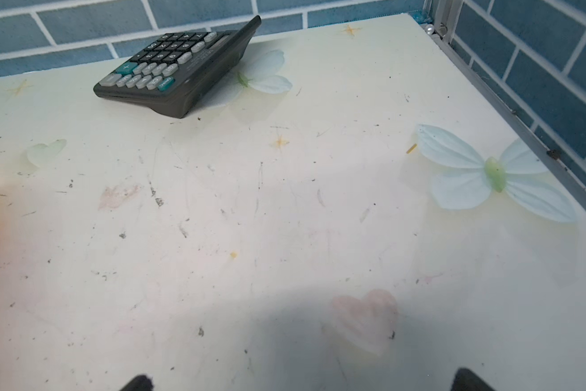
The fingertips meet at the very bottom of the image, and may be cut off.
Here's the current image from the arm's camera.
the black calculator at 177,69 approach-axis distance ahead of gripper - 0.255 m
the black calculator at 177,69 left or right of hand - Left
